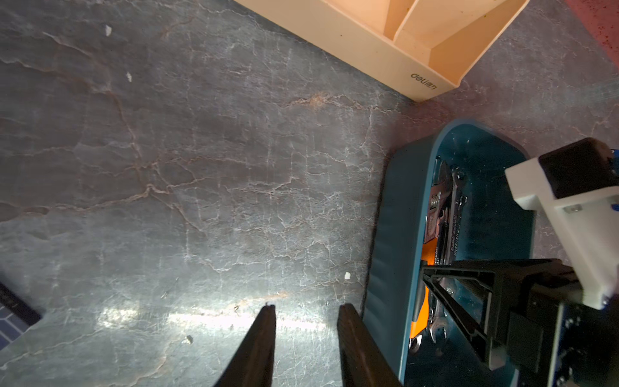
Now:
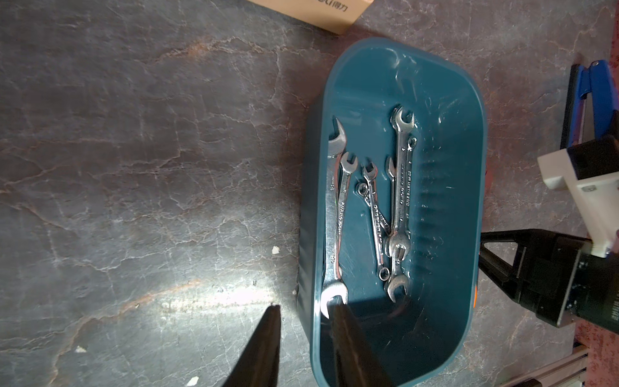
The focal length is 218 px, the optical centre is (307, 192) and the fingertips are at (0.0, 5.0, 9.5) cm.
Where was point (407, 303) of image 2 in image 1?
[449, 347]
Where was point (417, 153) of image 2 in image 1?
[467, 209]
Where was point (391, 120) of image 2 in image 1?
[449, 176]
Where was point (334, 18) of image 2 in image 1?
[422, 92]
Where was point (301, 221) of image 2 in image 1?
[373, 252]
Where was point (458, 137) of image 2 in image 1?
[508, 200]
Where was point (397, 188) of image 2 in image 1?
[449, 235]
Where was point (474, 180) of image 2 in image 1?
[525, 241]
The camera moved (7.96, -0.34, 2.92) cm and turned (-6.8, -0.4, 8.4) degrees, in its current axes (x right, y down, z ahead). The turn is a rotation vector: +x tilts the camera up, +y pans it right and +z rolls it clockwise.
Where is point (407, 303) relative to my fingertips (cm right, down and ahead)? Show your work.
Same point in image 1: (449, 347)
Lens distortion: small
Corrected for the turn = (449, 347) rotated by (6.8, 0.4, -8.4) degrees = (460, 291)
Disparity in x = 460 - 407 = 53 px
Pixels from centre = 460 - 307 = 153 px
Depth = (focal length * move right - pixels from centre * move ahead) / disparity = (218 * 7.96 - 153 * 2.92) / 53 = (1735.28 - 446.76) / 53 = 1288.52 / 53 = 24.3 cm
Right of the camera ≈ 11.2 cm
Down from the camera ≈ 11.7 cm
From the fingertips = (right, down, depth) - fingertips = (11.2, 11.7, 24.3) - (0.0, 5.0, 9.5) = (11.2, 6.7, 14.8) cm
Between the fingers? no
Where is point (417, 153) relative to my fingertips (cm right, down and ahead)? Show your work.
Same point in image 1: (467, 209)
Lens distortion: small
Corrected for the turn = (467, 209) rotated by (6.8, 0.4, -8.4) degrees = (469, 159)
Disparity in x = 469 - 417 = 52 px
Pixels from centre = 469 - 307 = 162 px
Depth = (focal length * move right - pixels from centre * move ahead) / disparity = (218 * 7.96 - 162 * 2.92) / 52 = (1735.28 - 473.04) / 52 = 1262.24 / 52 = 24.3 cm
Right of the camera ≈ 12.3 cm
Down from the camera ≈ -4.0 cm
From the fingertips = (right, down, depth) - fingertips = (12.3, -4.0, 24.3) - (0.0, 5.0, 9.5) = (12.3, -9.0, 14.8) cm
Between the fingers? no
